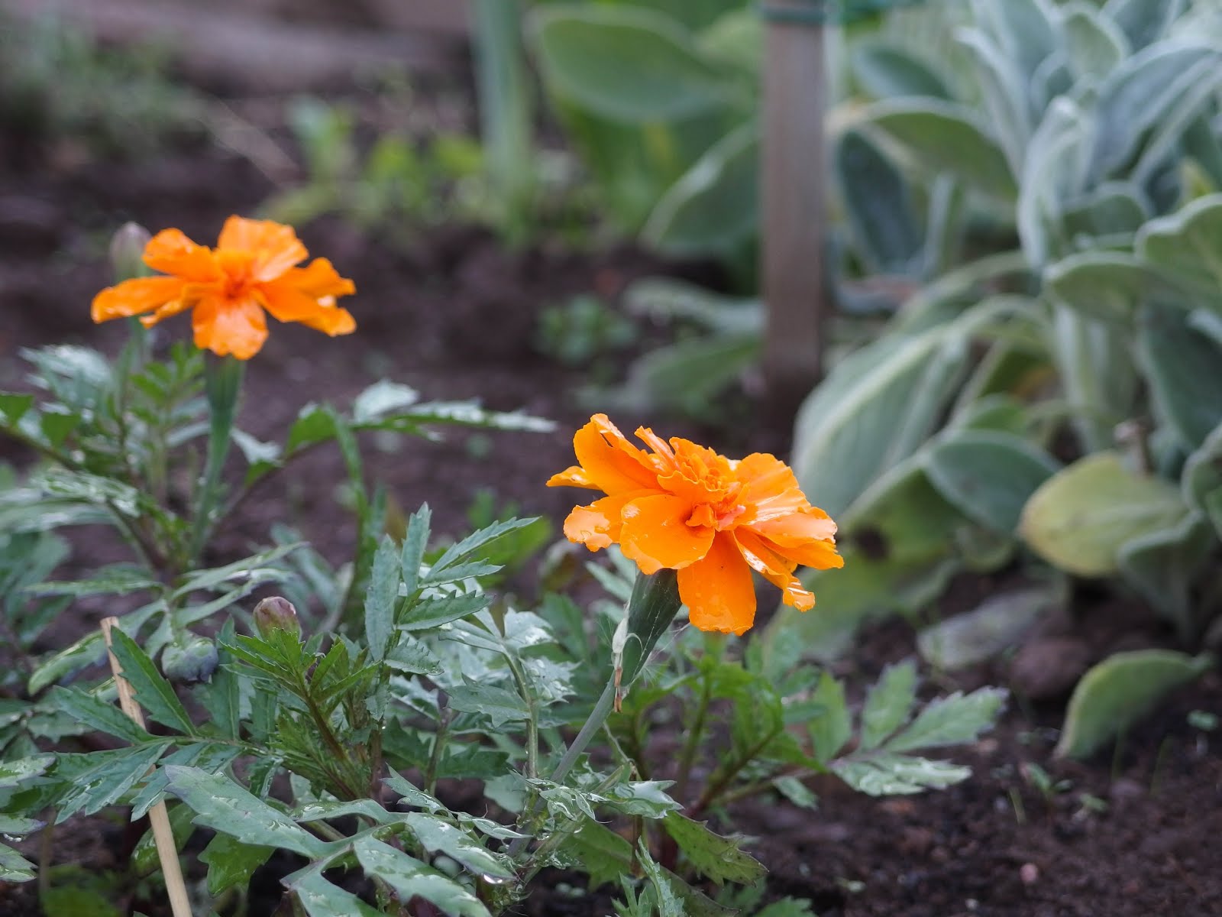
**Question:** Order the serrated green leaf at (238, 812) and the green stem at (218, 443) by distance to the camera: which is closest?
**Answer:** The serrated green leaf

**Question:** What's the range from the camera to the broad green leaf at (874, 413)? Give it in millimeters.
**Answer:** About 508 mm

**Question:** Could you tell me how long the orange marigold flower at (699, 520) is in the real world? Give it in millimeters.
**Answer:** About 45 mm

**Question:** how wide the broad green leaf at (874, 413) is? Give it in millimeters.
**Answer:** About 31 mm

